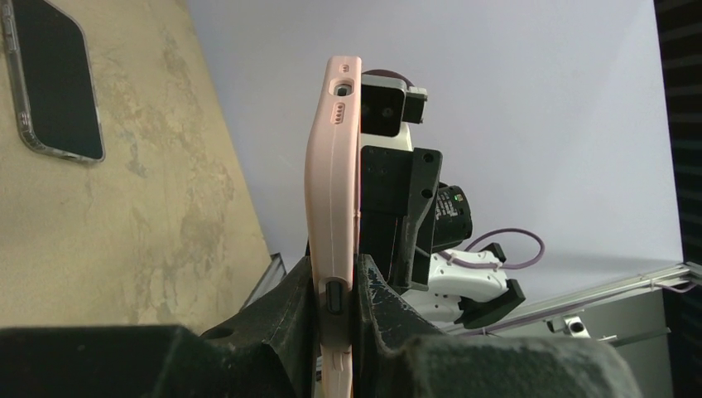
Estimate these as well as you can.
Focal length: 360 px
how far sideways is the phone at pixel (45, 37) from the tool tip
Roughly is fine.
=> 27 centimeters to the left
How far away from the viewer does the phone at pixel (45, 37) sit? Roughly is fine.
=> 31 centimeters
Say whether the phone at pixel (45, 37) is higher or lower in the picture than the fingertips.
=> higher
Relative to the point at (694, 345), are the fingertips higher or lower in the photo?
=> higher
